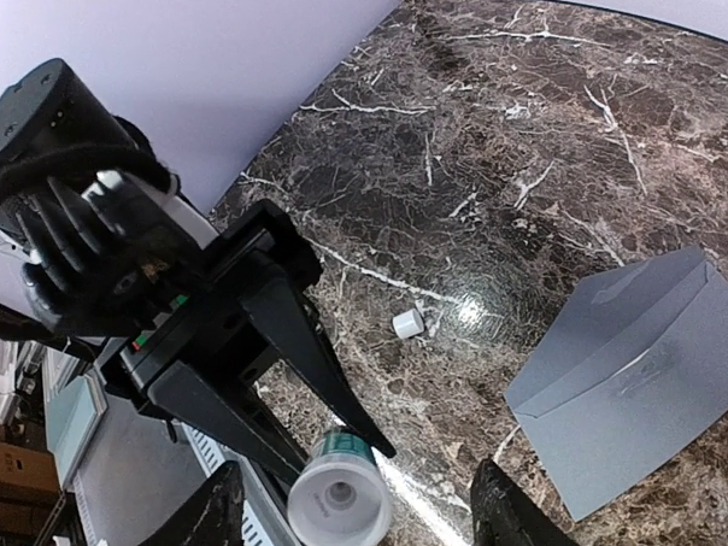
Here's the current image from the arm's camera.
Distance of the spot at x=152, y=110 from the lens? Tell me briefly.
58.9 cm from the camera.
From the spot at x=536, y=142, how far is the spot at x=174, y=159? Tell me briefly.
Somewhere around 57.3 cm.
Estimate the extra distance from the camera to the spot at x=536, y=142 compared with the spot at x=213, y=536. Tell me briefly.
The spot at x=536, y=142 sits 35.1 cm further back.
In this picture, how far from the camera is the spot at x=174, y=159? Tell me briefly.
Roughly 64.9 cm from the viewpoint.
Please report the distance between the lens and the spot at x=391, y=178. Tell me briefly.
I'd estimate 50.5 cm.
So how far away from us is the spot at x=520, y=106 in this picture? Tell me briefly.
The depth is 45.1 cm.
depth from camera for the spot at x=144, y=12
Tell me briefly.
I'd estimate 50.0 cm.
